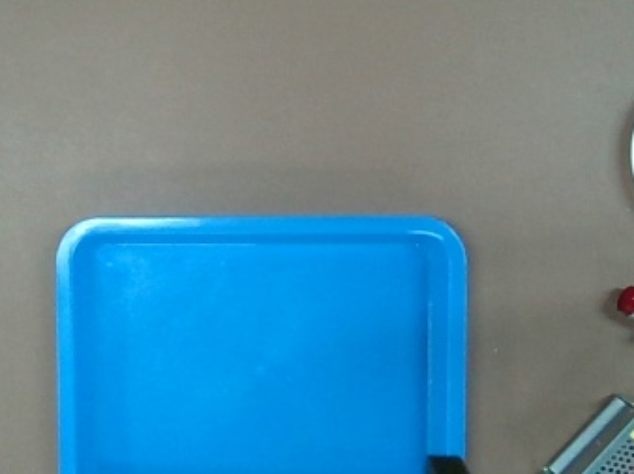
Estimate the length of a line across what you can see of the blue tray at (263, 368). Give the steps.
Actual span ≈ 33.4 cm
Opposite edges: (59, 378), (464, 378)
Apparent span = 464 − 59 = 405 px
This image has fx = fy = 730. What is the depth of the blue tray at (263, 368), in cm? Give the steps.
Depth = focal length × actual span / apparent span = 730 × 33.4 / 405 = 60.2 cm
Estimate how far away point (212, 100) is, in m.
0.620
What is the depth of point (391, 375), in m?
0.616
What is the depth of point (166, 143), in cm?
62.3
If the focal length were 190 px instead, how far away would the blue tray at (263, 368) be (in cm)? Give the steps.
Depth = focal length × actual span / apparent span = 190 × 33.4 / 405 = 15.7 cm
